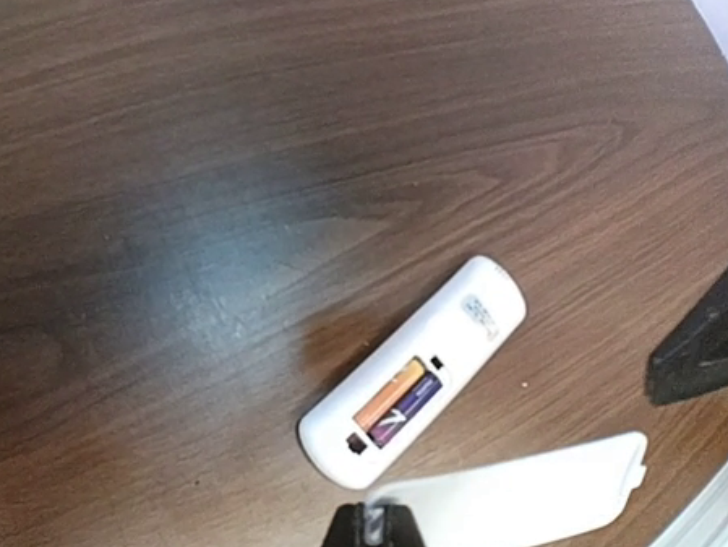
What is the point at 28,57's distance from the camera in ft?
0.800

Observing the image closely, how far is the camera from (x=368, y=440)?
0.246 metres

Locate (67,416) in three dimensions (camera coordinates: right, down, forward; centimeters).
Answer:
(-13.5, 6.7, 22.0)

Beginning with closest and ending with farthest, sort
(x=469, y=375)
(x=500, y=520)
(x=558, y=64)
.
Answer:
(x=500, y=520), (x=469, y=375), (x=558, y=64)

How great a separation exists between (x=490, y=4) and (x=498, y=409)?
11.22 inches

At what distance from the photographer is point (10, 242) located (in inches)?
8.88

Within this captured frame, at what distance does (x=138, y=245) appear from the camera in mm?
248

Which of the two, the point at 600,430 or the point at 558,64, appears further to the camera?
the point at 558,64

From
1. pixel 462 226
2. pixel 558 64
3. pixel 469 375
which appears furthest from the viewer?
pixel 558 64

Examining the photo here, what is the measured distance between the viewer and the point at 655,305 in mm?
354

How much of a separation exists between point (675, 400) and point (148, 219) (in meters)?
0.233

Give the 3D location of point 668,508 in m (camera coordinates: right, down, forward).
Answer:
(0.214, 0.169, 0.322)

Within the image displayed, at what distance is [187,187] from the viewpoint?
262 mm

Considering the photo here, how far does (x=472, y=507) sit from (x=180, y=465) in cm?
17.8

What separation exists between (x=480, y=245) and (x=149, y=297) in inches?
7.24

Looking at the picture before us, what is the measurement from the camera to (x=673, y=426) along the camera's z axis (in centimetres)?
33.8

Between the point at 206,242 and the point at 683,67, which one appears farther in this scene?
the point at 683,67

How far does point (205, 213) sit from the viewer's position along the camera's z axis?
26.2 cm

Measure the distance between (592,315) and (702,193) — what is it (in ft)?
0.618

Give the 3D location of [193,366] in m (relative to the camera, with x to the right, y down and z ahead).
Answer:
(-0.079, 0.044, 0.245)

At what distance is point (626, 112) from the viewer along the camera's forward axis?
1.277ft

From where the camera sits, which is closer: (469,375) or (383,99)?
(469,375)

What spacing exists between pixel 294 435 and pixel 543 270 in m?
0.179
